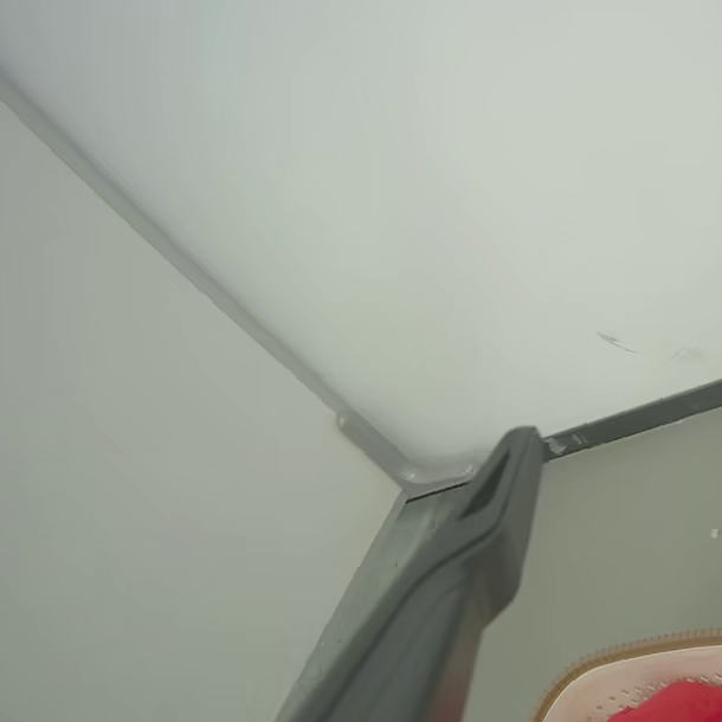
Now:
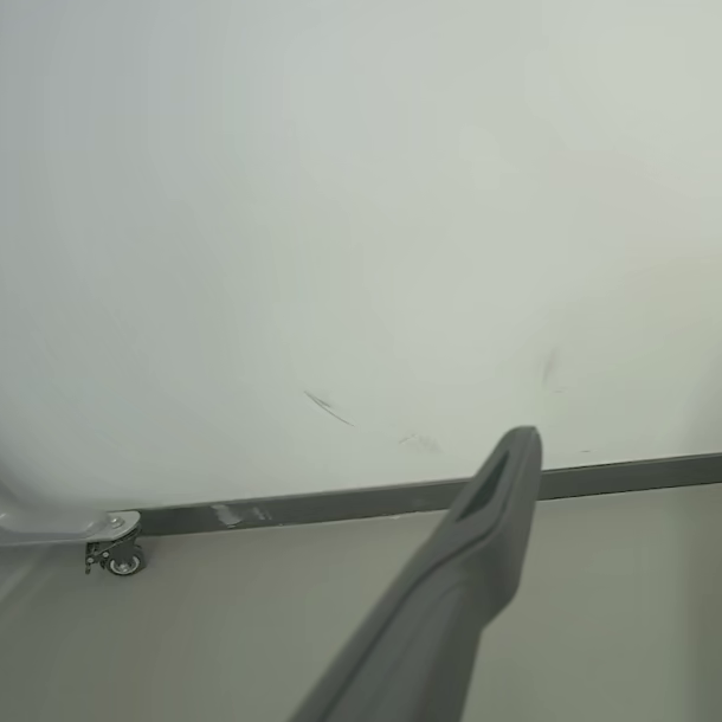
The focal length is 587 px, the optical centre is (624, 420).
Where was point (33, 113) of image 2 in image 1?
[382, 175]
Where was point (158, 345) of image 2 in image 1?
[488, 323]
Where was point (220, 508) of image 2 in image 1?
[550, 441]
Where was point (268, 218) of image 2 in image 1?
[548, 201]
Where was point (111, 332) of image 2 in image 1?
[457, 322]
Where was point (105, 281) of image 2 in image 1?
[447, 285]
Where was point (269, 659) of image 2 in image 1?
[617, 536]
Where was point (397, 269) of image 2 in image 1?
[648, 210]
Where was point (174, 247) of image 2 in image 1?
[488, 245]
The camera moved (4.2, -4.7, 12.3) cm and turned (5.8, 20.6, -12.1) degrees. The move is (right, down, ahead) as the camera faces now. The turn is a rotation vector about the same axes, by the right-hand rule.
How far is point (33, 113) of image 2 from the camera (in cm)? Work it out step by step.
Same point in image 1: (382, 175)
Lens distortion: too large to triangulate
Depth ≈ 46.8 cm
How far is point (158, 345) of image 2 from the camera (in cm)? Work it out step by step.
Same point in image 1: (488, 323)
Lens distortion: too large to triangulate
Depth ≈ 60.1 cm
